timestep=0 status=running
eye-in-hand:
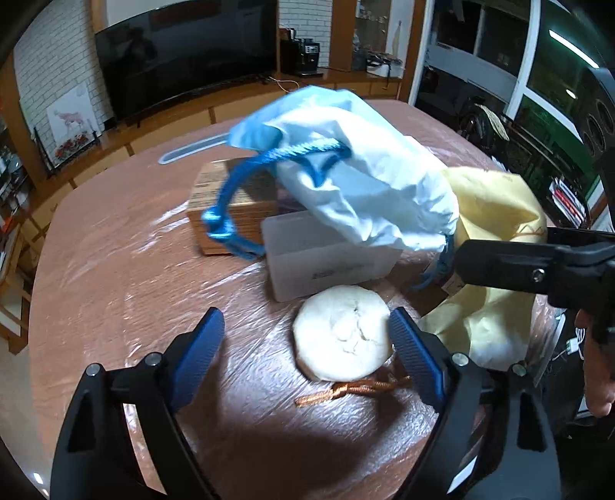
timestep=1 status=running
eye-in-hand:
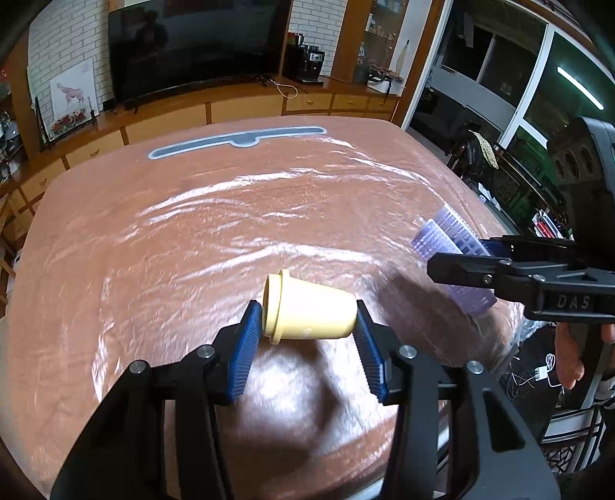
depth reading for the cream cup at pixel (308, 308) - 0.099 metres.
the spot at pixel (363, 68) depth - 1.795 metres.
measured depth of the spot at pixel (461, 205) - 0.290 metres.
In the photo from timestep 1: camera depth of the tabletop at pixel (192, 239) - 0.181 metres.
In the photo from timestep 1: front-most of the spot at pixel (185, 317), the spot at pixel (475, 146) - The spot at pixel (185, 317).
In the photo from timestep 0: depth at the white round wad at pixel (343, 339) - 0.109 metres.
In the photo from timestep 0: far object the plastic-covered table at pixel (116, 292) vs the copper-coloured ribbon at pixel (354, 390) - The plastic-covered table.
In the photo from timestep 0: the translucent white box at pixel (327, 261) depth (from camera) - 0.122 metres.
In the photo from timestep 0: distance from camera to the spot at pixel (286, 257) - 0.111 metres.
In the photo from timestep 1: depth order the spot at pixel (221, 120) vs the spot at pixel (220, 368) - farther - The spot at pixel (221, 120).
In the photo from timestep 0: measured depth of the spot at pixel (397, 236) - 0.081 metres.
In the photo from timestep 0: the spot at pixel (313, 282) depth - 0.135 metres.
